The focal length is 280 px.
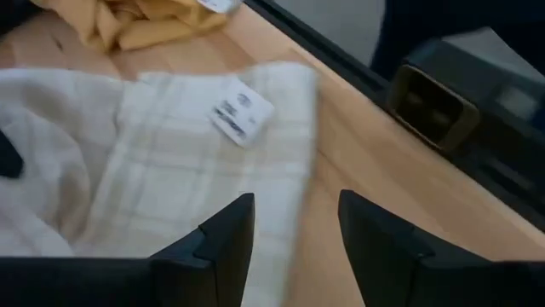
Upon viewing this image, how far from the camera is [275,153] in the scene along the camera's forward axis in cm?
19.6

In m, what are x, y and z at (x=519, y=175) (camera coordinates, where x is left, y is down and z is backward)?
(-0.140, 0.011, -0.156)

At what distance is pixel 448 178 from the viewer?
6.78 inches

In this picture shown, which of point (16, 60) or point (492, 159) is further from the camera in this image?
point (16, 60)

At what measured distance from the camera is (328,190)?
0.186 m

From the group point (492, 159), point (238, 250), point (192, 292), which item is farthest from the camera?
point (492, 159)

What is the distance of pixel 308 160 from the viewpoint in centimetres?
19.0

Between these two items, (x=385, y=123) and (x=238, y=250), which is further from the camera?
(x=385, y=123)

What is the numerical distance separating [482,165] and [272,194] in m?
0.133

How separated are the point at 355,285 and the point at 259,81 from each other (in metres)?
0.157

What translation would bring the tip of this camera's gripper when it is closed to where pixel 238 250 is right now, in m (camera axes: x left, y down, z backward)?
(0.020, 0.007, 0.034)

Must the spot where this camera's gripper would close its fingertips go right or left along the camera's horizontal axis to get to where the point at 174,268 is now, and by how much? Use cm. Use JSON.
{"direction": "left", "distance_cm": 2.5}

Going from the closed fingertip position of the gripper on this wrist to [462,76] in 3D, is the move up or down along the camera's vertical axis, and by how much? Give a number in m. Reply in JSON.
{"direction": "up", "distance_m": 0.060}

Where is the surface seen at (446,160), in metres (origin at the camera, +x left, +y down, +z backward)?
(-0.111, 0.003, -0.177)

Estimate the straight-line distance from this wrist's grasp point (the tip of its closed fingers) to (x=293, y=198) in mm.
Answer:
73

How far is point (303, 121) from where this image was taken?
0.200 metres

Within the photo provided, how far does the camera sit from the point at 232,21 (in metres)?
0.278

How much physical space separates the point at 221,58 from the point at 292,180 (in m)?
0.145

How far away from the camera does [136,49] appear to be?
0.292m

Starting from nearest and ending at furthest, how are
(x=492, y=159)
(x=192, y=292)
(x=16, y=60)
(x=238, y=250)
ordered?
(x=192, y=292) → (x=238, y=250) → (x=492, y=159) → (x=16, y=60)

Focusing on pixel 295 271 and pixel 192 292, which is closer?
pixel 192 292

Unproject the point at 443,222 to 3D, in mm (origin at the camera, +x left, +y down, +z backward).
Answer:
(-100, 39, -163)

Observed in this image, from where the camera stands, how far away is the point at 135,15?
0.923ft

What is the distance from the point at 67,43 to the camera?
0.324 meters

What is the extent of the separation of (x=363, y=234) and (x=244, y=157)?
128 millimetres

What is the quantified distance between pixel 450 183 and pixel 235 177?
0.140m
